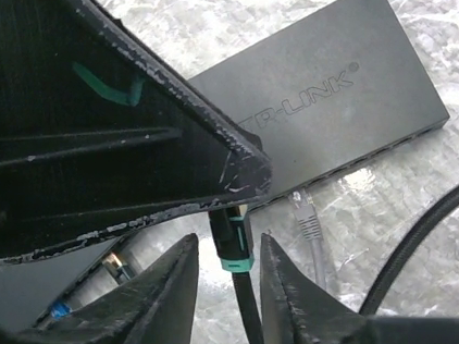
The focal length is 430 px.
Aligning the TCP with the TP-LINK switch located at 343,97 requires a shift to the right.
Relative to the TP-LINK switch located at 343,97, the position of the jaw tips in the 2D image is lower.
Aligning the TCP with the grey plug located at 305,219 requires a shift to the right.
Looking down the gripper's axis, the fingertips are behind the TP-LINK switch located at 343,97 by 5 inches.
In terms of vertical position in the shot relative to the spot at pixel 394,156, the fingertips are further down.
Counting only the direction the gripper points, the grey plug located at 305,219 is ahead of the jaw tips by 3 inches.
